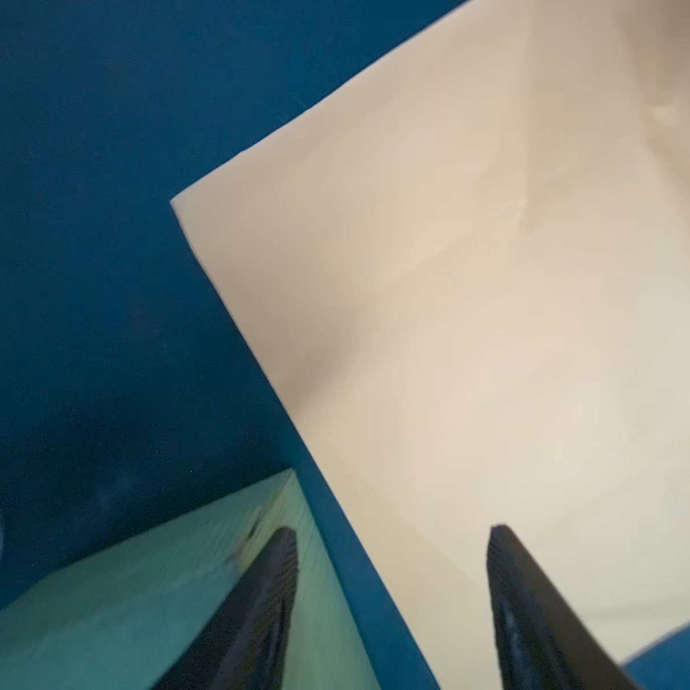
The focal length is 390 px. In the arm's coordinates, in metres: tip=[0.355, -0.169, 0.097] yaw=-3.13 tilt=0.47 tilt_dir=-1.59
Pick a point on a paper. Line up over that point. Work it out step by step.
Paper: pixel (576, 264)
Going straight down, the gripper lands at: (391, 455)
Gap right in the picture ≈ 0.083 m
Gap up in the picture ≈ 0.080 m
Picture right, in the arm's axes = (cos(yaw), sin(yaw)) = (cos(-3.13), sin(-3.13)) = (-1.000, -0.012)
Picture up, in the arm's axes = (-sin(yaw), cos(yaw)) = (0.012, -1.000)
Move = gap right × picture right + gap up × picture up = 0.083 × (-1.000, -0.012) + 0.080 × (0.012, -1.000) = (-0.082, -0.081) m
Target = tip + move = (0.355, -0.169) + (-0.082, -0.081) = (0.273, -0.250) m
Distance to move = √((-0.082)² + (-0.081)²) = 0.115 m
Lined up to begin with (within 0.02 m)? 0.115 ≥ 0.02, so no
